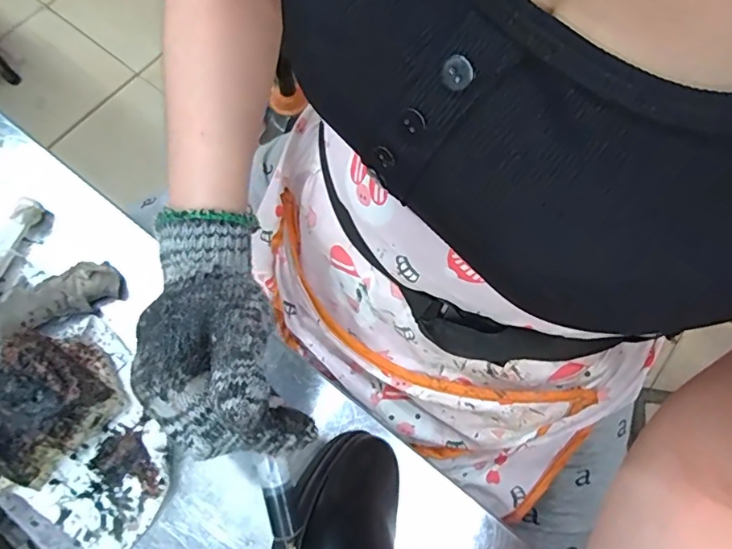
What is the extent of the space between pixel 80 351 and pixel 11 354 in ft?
0.19

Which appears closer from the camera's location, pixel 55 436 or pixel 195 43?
pixel 195 43

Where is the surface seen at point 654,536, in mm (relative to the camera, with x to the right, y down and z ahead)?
(148, 134, 255)

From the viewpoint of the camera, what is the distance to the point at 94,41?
4.735 ft

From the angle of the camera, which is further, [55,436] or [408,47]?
[55,436]

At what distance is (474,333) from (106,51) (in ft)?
5.01

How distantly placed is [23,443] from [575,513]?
0.42 metres

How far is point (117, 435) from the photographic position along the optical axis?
40.7cm

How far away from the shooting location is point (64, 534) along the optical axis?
380mm

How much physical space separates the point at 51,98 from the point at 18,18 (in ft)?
1.21

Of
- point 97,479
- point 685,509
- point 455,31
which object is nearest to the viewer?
point 455,31

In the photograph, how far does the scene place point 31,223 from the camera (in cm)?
46.1

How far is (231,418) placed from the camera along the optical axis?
0.24m

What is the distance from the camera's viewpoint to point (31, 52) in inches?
55.64

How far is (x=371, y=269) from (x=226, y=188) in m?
0.10

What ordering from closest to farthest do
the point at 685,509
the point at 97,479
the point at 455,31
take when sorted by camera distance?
the point at 455,31 → the point at 685,509 → the point at 97,479

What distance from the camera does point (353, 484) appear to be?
0.34 m

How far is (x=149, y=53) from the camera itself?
143.4 cm

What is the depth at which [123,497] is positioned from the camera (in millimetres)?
390

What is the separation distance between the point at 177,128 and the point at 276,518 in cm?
23.5

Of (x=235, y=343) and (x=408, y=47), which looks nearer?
(x=408, y=47)

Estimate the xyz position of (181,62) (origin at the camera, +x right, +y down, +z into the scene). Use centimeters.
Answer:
(-11.0, -12.6, 30.1)

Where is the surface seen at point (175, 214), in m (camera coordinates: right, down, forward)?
(-0.110, -0.035, 0.294)
